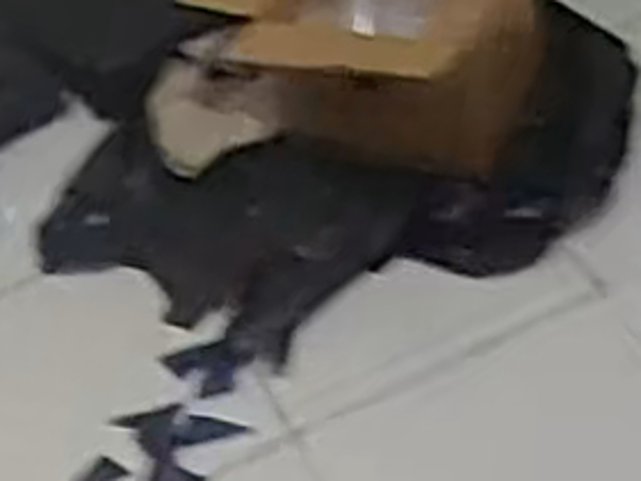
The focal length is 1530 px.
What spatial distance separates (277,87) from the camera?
2000mm

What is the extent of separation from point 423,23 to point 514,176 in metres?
0.281

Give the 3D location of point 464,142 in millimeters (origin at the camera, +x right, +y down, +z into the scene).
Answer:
(188, -128, 1992)

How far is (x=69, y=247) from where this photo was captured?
6.443 feet

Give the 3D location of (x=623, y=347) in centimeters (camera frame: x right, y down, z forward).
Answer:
(34.7, 12.3, 174.5)

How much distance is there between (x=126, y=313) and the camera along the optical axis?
6.114 ft

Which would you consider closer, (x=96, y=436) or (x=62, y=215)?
(x=96, y=436)

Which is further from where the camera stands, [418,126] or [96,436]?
[418,126]

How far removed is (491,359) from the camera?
5.780ft

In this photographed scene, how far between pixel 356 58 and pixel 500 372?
404 millimetres

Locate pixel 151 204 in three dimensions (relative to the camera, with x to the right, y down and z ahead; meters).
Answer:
(-0.216, -0.047, 1.983)

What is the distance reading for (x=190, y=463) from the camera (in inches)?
67.69

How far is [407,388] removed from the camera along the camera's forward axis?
1.760 meters

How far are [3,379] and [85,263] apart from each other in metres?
0.197

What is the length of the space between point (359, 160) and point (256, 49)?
0.269 m

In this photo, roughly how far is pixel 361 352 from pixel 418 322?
7.6cm

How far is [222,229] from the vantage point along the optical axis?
192.6cm

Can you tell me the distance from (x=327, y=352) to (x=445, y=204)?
0.760ft

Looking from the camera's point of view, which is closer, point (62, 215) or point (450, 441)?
point (450, 441)

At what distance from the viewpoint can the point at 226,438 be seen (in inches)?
68.15

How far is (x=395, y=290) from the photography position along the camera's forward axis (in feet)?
5.984
